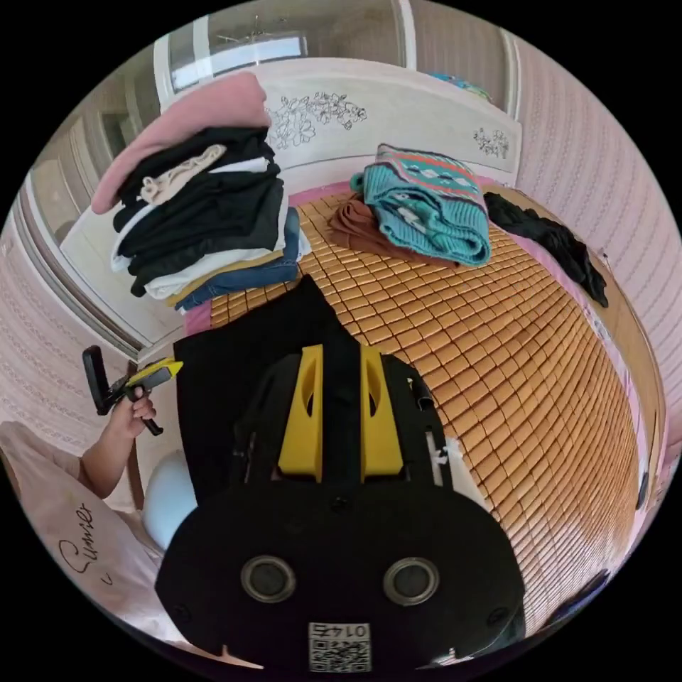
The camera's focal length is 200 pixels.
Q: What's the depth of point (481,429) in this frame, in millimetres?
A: 218
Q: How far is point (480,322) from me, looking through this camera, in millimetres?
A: 296
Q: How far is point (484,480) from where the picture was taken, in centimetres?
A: 18.5
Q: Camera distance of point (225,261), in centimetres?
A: 27.2
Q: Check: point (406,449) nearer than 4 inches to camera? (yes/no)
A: yes
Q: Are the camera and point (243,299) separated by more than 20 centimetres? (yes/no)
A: yes
